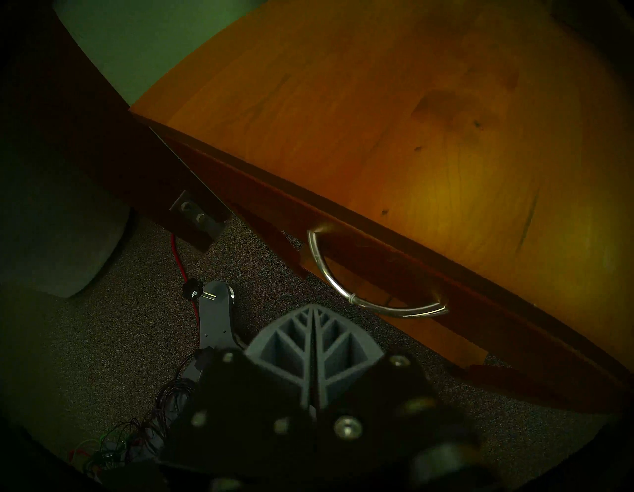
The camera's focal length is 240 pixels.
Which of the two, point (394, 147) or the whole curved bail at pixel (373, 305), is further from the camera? I'd go with the whole curved bail at pixel (373, 305).
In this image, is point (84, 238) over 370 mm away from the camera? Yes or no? yes
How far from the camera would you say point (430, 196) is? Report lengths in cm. 10.6 cm.
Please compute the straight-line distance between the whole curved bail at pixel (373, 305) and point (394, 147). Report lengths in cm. Best guess: 9.8 cm.
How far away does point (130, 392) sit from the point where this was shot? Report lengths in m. Depth: 0.718 m.
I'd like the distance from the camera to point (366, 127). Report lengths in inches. Roughly 5.1 in.
